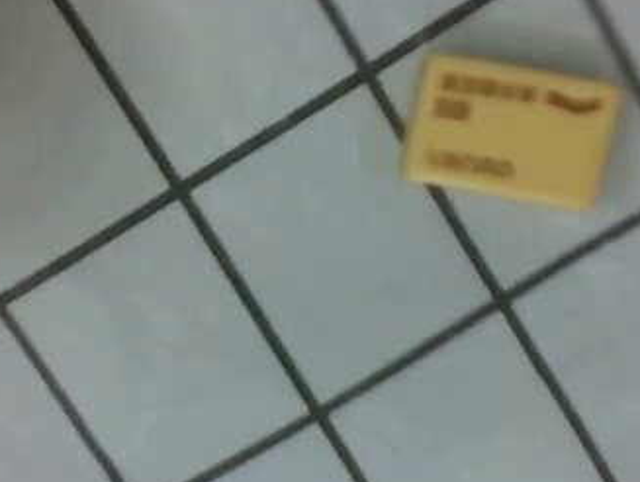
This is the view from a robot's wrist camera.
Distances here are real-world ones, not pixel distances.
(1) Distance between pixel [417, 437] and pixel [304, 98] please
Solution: 7.5 cm
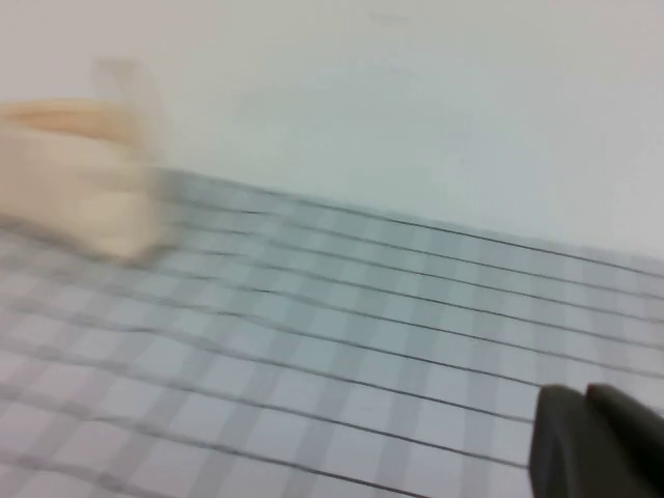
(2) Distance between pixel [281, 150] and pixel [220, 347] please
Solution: 26.6 cm
